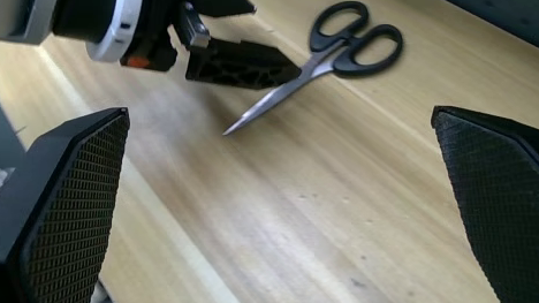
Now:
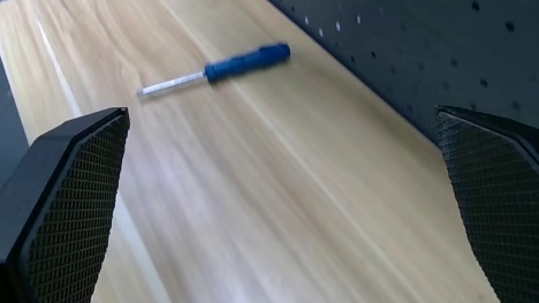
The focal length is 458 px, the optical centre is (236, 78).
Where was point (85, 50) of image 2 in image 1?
out of view
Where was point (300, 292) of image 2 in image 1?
[337, 201]
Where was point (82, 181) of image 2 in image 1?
on the gripper
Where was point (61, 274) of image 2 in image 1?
on the gripper
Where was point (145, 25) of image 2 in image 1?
out of view
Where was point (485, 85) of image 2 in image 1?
out of view
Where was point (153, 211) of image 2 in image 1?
[152, 147]
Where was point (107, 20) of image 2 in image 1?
out of view
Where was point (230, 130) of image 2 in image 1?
hidden
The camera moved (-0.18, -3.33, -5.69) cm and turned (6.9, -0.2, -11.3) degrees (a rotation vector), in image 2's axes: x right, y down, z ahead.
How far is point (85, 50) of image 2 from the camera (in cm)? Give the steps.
Match in image 1: out of view, so can't triangulate
Depth ≈ 49.9 cm
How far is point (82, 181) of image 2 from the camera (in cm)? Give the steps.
Match in image 1: it moves with the camera, so can't triangulate
Depth ≈ 7.6 cm
